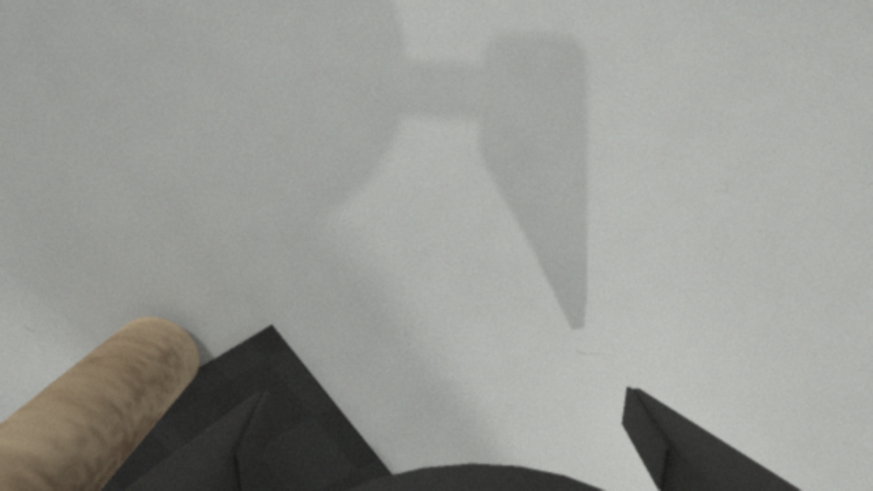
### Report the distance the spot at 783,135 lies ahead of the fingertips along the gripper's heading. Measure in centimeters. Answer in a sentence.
For the fingertips to be even with the spot at 783,135, the arm must advance 2.1 cm.

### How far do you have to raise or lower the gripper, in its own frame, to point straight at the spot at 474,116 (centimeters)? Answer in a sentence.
In the gripper frame, the vertical correction needed to align with the spot at 474,116 is 8.3 cm up.

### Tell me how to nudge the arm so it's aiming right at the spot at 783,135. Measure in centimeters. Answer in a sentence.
For the TCP to aim directly at the spot at 783,135, the required in-plane correction is 9.9 cm right and 7.8 cm up.

